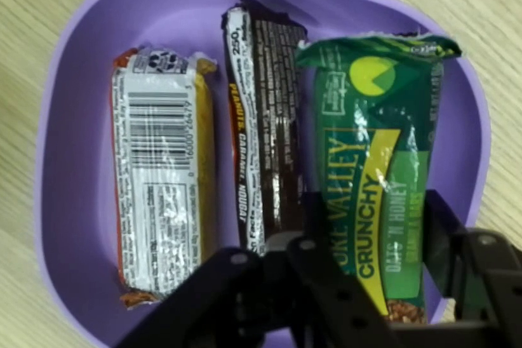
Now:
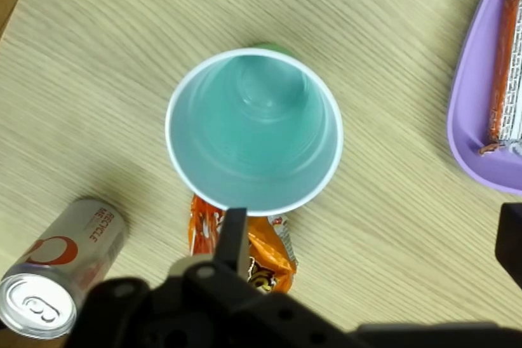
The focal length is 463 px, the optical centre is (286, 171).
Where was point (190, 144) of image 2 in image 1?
out of view
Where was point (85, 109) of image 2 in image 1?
out of view
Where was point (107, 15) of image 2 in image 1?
out of view
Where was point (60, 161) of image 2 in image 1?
out of view
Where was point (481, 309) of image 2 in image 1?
out of view
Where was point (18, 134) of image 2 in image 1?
out of view
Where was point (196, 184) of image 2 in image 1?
out of view
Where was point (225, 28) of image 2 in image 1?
out of view
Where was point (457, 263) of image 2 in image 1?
out of view
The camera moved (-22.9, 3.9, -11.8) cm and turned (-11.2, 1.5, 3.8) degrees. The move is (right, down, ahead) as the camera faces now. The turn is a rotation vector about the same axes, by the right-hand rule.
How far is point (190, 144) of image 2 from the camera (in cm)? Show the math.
Match in image 1: out of view, so can't triangulate
Depth ≈ 26.1 cm
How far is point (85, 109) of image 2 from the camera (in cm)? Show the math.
Match in image 1: out of view, so can't triangulate
Depth ≈ 35.8 cm
